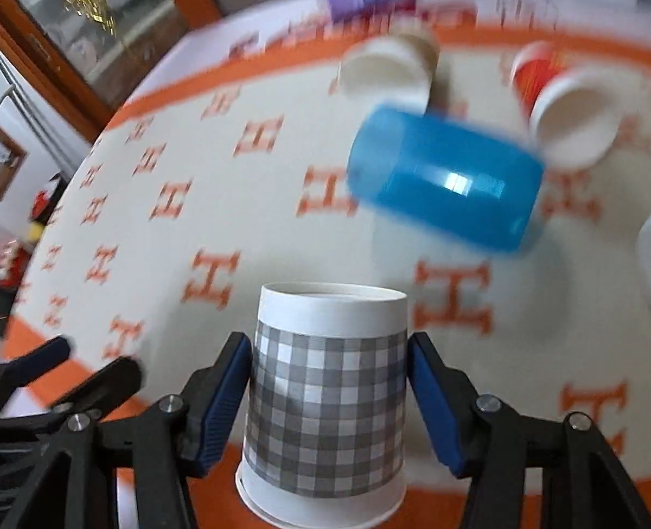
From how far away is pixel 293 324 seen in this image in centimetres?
10.4

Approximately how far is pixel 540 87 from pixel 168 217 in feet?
1.08

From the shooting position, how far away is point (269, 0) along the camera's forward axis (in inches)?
22.11

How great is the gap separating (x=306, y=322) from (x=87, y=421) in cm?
7.4

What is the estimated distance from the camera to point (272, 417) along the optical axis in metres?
0.10

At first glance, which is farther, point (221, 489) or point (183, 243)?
point (183, 243)

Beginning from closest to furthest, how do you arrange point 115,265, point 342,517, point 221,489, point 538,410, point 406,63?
point 342,517
point 538,410
point 221,489
point 406,63
point 115,265

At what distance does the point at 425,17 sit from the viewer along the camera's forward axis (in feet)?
1.09

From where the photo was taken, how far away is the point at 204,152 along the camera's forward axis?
0.33 m

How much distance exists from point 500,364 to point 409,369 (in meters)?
0.07

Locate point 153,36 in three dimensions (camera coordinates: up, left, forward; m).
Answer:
(1.155, 0.885, 1.230)

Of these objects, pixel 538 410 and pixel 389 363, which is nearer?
pixel 389 363

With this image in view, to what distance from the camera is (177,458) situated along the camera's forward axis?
64 mm

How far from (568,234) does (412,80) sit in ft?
0.51

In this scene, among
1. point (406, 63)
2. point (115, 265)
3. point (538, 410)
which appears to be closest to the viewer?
point (538, 410)

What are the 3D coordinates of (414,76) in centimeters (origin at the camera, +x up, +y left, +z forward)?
(13.8, -6.6, 21.0)

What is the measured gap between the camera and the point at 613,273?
0.15 metres

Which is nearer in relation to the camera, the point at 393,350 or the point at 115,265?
the point at 393,350

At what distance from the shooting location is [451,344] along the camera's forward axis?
0.552ft

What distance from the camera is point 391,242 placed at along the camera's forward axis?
0.21 metres

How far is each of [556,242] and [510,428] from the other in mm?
150

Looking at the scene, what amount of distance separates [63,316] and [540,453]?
43.6 cm

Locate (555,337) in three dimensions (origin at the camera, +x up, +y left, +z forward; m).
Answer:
(-0.042, -0.126, 0.148)
